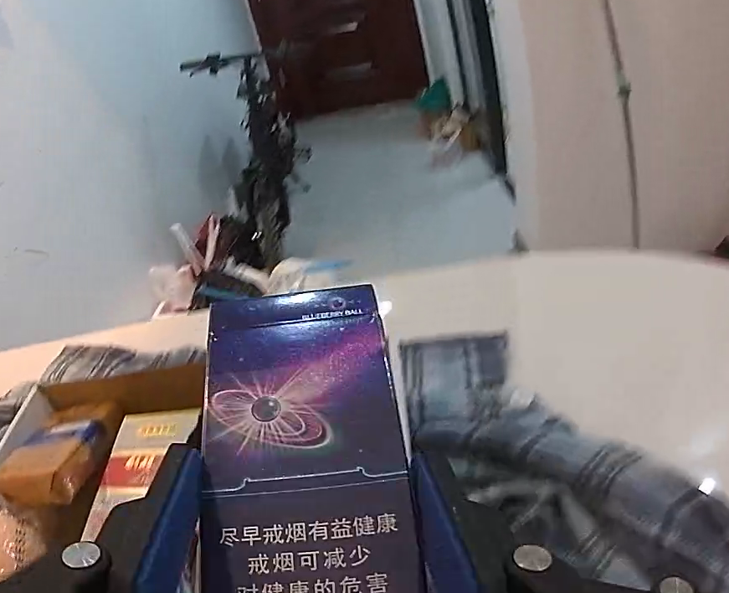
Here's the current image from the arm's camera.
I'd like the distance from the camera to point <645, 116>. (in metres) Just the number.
1.212

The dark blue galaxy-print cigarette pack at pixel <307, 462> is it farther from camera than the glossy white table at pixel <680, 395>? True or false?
False.

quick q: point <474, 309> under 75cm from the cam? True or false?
True.

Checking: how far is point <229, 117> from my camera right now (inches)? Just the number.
106.2

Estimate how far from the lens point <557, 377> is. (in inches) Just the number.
11.5

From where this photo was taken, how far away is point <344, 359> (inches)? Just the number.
5.2

